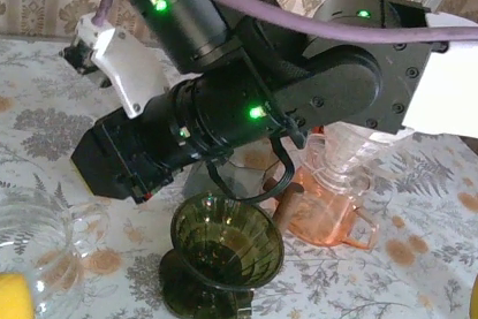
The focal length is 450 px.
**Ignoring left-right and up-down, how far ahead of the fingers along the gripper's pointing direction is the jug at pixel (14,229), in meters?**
0.270 meters

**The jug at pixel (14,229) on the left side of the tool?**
Yes

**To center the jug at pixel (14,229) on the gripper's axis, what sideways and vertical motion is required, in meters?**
Left: 0.223 meters; down: 0.202 meters

